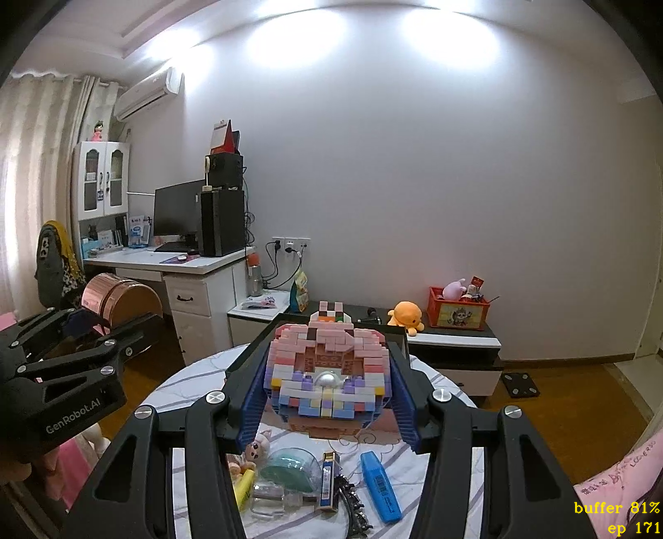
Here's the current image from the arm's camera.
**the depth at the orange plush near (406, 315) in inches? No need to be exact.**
~47 inches

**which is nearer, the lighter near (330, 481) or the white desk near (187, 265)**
The lighter

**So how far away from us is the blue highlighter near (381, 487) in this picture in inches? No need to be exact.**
~8 inches

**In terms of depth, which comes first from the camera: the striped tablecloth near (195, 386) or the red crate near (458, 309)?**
The striped tablecloth

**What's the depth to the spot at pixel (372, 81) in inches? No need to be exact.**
~45 inches

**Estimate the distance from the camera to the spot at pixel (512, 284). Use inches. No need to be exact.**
~51 inches

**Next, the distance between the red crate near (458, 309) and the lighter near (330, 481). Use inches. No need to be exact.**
~47 inches

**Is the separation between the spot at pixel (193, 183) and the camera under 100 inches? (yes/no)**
Yes

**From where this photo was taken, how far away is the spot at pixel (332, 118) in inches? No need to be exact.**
~50 inches

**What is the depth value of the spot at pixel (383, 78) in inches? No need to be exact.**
~44 inches

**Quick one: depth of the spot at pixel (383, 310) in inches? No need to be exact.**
~56 inches

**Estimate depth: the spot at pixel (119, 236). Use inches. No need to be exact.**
~72 inches

